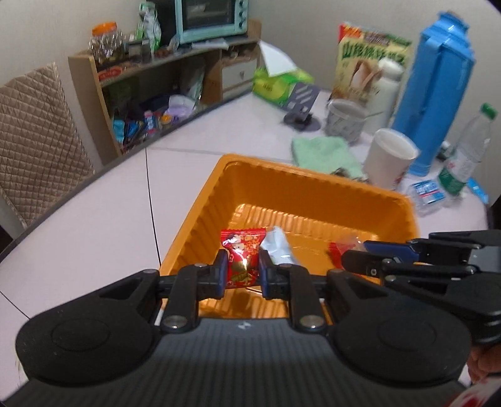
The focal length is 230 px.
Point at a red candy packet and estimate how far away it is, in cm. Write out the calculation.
Pixel: (241, 253)
Edges: (243, 229), (245, 287)
Apparent size = sqrt((245 - 243)**2 + (287 - 229)**2) = 58 px
Actual size ~ 4.0 cm
Distance from the camera = focal length * actual size / apparent size = 230 * 4.0 / 58 = 15.9 cm
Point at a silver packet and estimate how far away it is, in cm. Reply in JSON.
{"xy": [277, 245], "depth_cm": 26.2}
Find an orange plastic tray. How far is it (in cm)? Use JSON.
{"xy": [200, 200], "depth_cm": 25.7}
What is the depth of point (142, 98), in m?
1.115
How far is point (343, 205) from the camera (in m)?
0.297
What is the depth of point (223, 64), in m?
1.004
